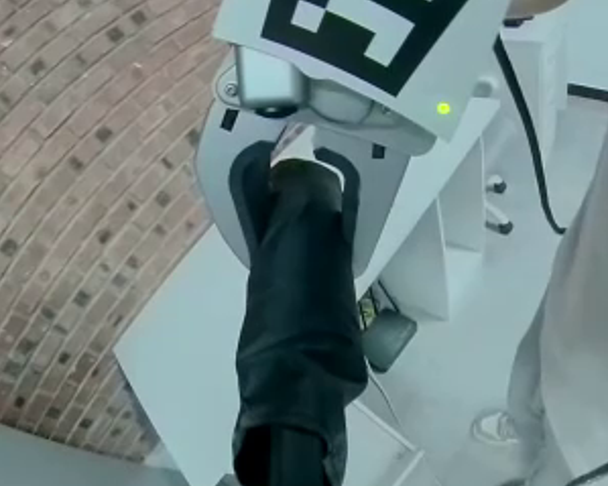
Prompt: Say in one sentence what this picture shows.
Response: A black fabric-covered object is held up to a grey device with a black-and-white marker on it, above a white desk beside a brick wall.

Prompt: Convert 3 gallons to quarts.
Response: 12 quarts

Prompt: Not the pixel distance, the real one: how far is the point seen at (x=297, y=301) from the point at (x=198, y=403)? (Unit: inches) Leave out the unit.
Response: 24

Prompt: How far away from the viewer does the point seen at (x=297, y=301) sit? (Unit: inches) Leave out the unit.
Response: 6

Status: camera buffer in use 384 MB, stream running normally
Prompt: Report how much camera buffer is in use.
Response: 384 MB

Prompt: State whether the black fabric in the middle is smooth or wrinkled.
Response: Wrinkled

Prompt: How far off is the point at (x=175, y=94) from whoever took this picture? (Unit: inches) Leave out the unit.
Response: 38

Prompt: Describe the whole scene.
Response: A grey device with a square black-and-white marker and a small glowing yellow-green light sits near the top, with a long black fabric-covered object reaching up to it. Behind are white furniture and a curved-looking brick wall on the left. On the right, part of a person in light-coloured trousers and a shoe can be seen on a pale floor.

